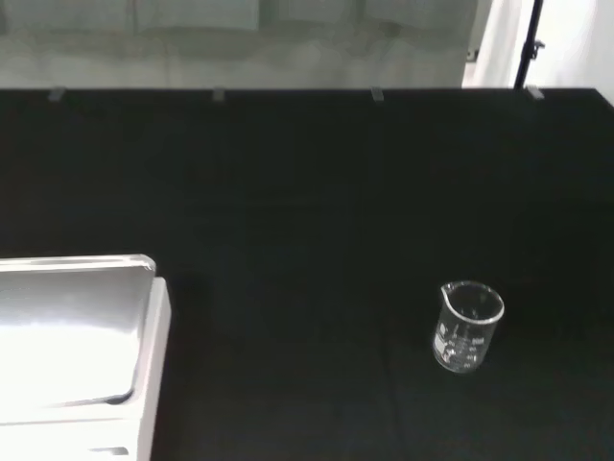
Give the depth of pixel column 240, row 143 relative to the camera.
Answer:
Measured from the camera, pixel column 240, row 143 is 34.9 inches away.
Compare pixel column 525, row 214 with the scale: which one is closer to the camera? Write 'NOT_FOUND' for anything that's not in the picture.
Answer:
Of pixel column 525, row 214 and the scale, the camera is closer to the scale.
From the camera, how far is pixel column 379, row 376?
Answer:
From the viewpoint of this photo, pixel column 379, row 376 is 22.3 inches away.
